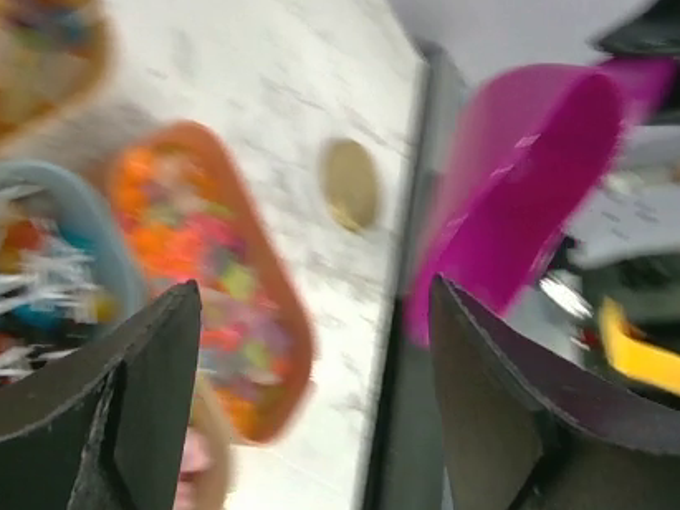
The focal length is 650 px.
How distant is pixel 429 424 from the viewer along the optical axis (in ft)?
2.10

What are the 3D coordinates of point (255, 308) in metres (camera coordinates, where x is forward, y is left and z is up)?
(0.414, 0.054, -0.034)

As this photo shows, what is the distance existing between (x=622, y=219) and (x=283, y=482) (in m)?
0.38

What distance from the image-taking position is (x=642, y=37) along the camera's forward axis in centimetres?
25.6

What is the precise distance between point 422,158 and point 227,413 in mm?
442

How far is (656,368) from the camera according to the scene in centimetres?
320.2

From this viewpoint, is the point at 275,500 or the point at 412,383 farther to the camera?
the point at 412,383

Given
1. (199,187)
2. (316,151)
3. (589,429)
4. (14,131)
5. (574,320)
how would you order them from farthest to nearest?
(574,320) > (316,151) > (199,187) > (14,131) > (589,429)

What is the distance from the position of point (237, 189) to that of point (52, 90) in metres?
0.12

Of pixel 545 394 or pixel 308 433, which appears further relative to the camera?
pixel 308 433

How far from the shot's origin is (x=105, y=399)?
8.4 centimetres

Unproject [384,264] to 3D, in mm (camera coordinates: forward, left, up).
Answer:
(623, -42, -8)

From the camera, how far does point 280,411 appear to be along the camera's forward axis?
1.327 ft

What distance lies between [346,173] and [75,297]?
12.49 inches

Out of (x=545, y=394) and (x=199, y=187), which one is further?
(x=199, y=187)

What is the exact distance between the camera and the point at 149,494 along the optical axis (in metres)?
0.11

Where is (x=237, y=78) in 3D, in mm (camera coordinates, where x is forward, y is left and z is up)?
(473, 76, 131)

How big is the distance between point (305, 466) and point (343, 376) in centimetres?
8.5

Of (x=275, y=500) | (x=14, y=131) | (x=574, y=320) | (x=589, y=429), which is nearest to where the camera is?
(x=589, y=429)

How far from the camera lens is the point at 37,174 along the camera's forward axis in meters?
0.28

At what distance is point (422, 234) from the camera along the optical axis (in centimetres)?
71.0

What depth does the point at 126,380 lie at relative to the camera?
0.303 feet

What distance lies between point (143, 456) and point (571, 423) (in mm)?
65
